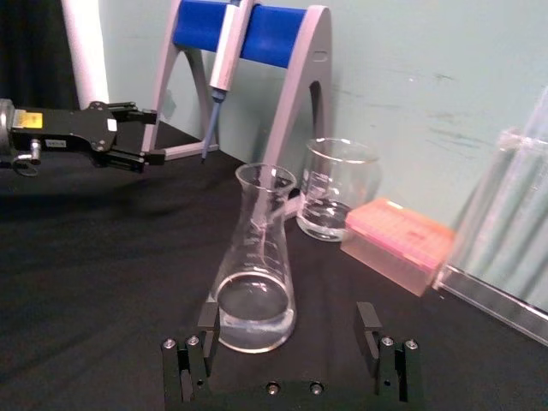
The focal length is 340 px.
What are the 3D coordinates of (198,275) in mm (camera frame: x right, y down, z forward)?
(-80, 75, 364)

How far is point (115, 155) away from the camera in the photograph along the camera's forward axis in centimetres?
36.4

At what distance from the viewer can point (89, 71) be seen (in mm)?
1000

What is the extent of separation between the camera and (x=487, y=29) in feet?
1.141

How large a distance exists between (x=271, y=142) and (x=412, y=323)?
0.848ft

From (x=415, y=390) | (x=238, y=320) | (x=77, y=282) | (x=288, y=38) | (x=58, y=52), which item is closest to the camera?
(x=415, y=390)

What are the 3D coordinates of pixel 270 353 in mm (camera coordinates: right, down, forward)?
(-2, 128, 290)

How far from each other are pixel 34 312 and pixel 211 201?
0.876ft

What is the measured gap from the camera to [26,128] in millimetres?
342

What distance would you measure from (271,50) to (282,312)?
0.321 m

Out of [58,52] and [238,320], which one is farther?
[58,52]

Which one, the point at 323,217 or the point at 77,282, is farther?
the point at 323,217

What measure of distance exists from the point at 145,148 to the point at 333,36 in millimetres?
371

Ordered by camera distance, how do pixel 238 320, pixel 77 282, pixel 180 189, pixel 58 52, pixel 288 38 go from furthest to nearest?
pixel 58 52, pixel 180 189, pixel 288 38, pixel 77 282, pixel 238 320

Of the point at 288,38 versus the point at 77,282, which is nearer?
the point at 77,282

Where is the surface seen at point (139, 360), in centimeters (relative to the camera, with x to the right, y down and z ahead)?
(-10.6, 12.4, 26.8)

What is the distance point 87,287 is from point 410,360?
31.2 cm

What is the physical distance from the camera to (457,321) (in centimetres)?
35.0

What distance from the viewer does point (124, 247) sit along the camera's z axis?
0.394 metres

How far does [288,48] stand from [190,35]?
19.9 centimetres

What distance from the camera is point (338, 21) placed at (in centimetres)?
46.2

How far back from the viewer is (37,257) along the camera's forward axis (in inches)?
14.28

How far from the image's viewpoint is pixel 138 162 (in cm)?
37.0
